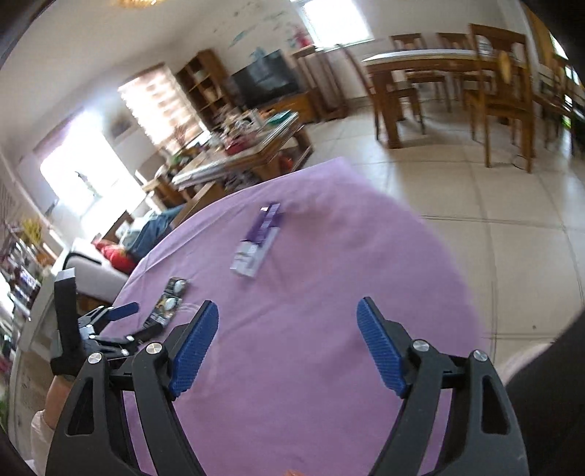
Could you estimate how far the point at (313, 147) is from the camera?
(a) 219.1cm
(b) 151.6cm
(a)
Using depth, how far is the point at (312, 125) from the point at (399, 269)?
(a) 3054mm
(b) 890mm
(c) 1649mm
(a)
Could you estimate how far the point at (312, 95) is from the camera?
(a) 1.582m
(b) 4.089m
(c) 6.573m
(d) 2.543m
(d)
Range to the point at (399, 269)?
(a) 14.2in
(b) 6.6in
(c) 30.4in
(b)
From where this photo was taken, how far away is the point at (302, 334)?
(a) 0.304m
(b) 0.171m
(b)
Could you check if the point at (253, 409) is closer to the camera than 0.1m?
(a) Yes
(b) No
(b)
